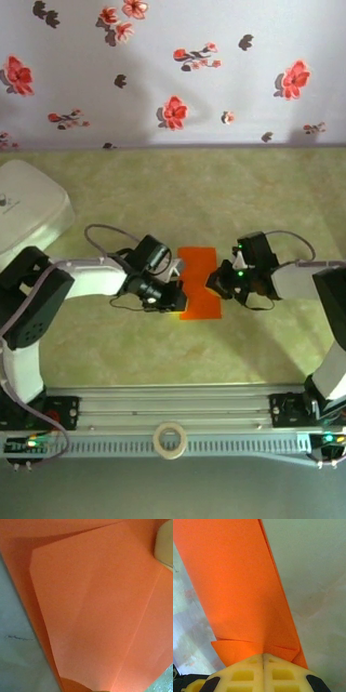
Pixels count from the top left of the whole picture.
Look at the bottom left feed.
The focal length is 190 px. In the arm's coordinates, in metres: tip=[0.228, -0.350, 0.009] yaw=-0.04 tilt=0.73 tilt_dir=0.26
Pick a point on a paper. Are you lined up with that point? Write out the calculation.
Paper: at (106, 610)
Going straight down, the gripper lands at: (99, 689)
Error right in the image ≈ 0.001 m
Error up in the image ≈ 0.040 m
Image right, in the arm's axes = (cos(yaw), sin(yaw)) = (cos(-0.04), sin(-0.04)) = (0.999, -0.040)
Image up, in the arm's axes = (-sin(yaw), cos(yaw)) = (0.040, 0.999)
Move = error right × image right + error up × image up = 0.001 × (0.999, -0.040) + 0.040 × (0.040, 0.999) = (0.003, 0.040) m
New position = tip + move = (0.228, -0.350) + (0.003, 0.040) = (0.231, -0.310) m
Length of the move = √(0.003² + 0.040²) = 0.040 m
Lined up (within 0.02 m)? 0.040 ≥ 0.02, so no
